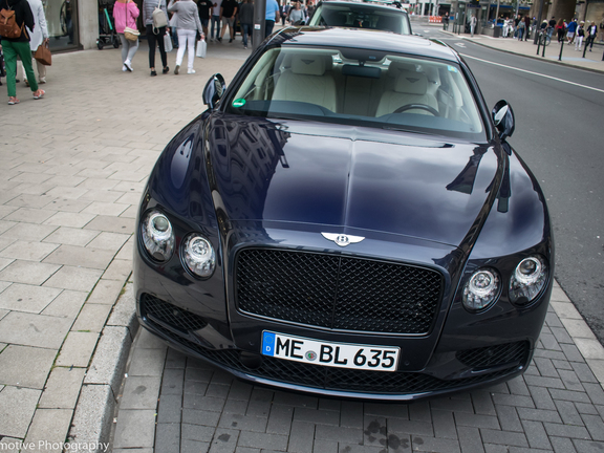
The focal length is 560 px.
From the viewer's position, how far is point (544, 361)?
3280 millimetres

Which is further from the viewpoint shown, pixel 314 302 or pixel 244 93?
pixel 244 93

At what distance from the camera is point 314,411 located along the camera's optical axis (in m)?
2.73

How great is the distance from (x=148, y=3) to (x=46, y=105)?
194 inches

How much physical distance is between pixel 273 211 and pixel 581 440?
1790 millimetres

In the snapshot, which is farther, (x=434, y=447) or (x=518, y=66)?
(x=518, y=66)

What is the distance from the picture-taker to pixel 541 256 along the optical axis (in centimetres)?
258

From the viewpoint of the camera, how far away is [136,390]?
2775 millimetres

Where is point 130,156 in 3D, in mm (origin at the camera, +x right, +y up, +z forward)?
(-1990, 809, 6496)

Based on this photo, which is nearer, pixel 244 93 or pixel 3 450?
pixel 3 450

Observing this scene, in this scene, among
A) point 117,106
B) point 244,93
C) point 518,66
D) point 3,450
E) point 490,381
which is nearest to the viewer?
point 3,450

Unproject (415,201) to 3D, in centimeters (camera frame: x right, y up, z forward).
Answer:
(53, 11, 264)

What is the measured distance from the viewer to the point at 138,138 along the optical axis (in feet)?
24.0

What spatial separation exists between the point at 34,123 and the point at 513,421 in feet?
23.9

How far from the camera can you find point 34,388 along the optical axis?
2.56 metres

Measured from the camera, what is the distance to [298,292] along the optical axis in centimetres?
241

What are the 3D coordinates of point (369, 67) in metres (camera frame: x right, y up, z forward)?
(0.47, 1.12, 3.97)

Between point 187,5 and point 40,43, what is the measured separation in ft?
14.7

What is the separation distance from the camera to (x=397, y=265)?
2349 mm

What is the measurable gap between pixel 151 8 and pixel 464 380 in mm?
12399

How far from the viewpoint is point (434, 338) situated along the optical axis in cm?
241

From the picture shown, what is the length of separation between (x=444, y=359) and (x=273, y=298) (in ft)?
2.59

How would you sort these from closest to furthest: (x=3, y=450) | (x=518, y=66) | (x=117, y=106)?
(x=3, y=450) → (x=117, y=106) → (x=518, y=66)
